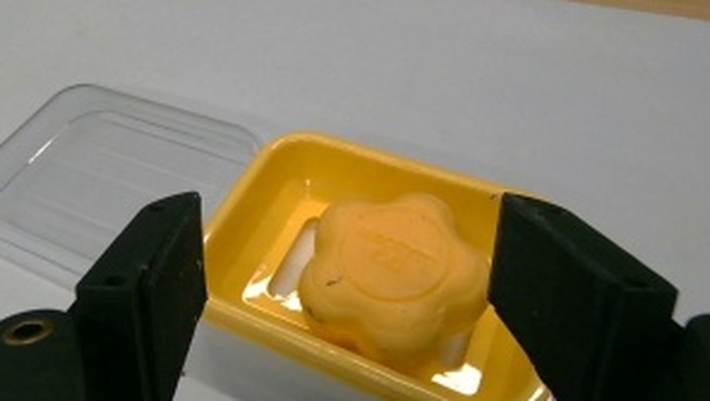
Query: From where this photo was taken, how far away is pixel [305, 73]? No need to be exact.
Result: 306 millimeters.
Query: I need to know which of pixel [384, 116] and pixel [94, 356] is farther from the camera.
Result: Pixel [384, 116].
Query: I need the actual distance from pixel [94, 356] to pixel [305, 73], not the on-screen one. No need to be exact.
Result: 259 millimeters.
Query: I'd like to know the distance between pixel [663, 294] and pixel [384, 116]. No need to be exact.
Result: 221 millimeters.
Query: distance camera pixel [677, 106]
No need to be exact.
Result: 287 millimeters.
